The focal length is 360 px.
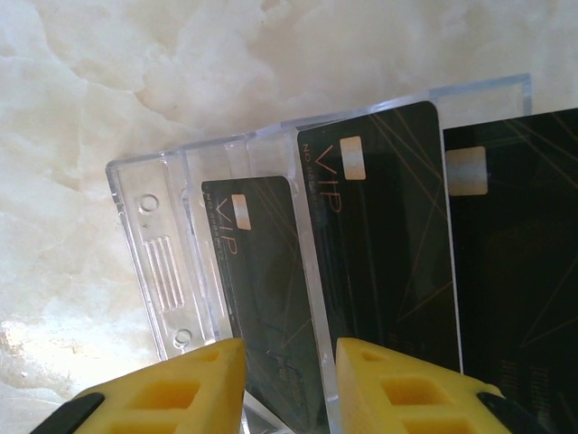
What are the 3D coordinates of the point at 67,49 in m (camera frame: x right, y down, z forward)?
(-0.084, -0.065, 0.132)

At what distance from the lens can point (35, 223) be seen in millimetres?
139

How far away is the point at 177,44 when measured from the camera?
0.142m

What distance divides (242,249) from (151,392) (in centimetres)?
6.2

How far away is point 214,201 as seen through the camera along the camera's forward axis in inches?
5.28

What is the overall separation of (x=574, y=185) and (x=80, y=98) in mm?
158

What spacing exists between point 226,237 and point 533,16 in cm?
19.4

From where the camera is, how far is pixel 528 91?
0.189 m

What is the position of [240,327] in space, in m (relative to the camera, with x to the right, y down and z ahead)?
(-0.019, 0.042, 0.138)

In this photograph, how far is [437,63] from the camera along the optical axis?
17.3 centimetres

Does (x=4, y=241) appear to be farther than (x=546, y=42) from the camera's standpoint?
No

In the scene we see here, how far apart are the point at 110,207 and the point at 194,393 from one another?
0.100 m

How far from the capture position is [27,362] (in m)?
0.145

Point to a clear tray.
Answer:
(153, 262)

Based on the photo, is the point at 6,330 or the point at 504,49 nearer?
the point at 6,330

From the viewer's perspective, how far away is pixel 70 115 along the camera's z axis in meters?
0.136

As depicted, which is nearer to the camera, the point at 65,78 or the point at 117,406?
the point at 117,406

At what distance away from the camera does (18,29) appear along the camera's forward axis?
0.128 m
